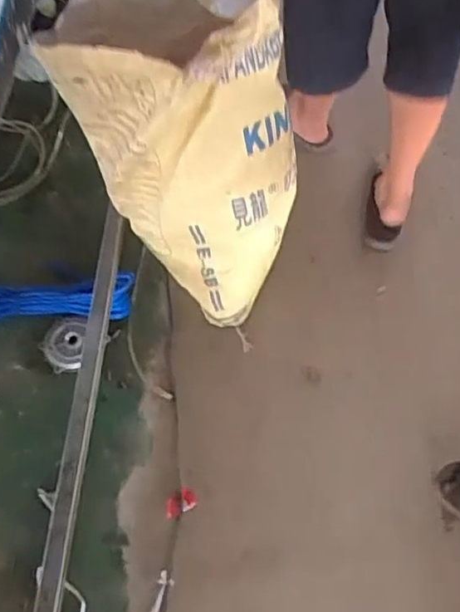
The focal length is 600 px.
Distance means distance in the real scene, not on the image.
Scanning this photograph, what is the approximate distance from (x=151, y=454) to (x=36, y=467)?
22.9cm

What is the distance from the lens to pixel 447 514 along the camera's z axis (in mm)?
1096

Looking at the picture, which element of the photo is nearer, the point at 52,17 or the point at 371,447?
the point at 371,447

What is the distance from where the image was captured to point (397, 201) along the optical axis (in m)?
1.285

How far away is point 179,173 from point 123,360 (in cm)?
44.3

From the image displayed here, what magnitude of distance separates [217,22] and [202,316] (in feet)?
1.882

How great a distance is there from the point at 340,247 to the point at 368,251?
0.230ft

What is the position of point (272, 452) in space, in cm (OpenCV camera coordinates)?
(8.4, 28.5, 117.3)

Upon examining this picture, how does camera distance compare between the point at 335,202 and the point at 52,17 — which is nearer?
the point at 335,202

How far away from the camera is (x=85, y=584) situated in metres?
1.062

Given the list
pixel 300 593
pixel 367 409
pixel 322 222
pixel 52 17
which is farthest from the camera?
pixel 52 17

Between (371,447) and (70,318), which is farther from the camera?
(70,318)

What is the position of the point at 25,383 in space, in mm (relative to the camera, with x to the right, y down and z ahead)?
(-420, 158, 1251)

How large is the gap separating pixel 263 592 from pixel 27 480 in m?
0.489

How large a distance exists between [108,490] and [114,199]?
21.66 inches

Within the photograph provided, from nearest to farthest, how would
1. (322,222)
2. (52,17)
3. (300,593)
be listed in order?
1. (300,593)
2. (322,222)
3. (52,17)

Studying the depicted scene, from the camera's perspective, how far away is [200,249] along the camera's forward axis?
1150 millimetres

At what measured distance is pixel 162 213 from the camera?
1097 mm

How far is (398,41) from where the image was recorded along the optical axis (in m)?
1.077

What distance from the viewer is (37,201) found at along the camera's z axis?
148.1 cm

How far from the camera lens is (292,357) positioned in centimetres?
126.9

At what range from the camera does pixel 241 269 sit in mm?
1221

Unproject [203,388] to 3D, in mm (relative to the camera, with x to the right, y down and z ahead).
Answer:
(-54, 166, 1219)
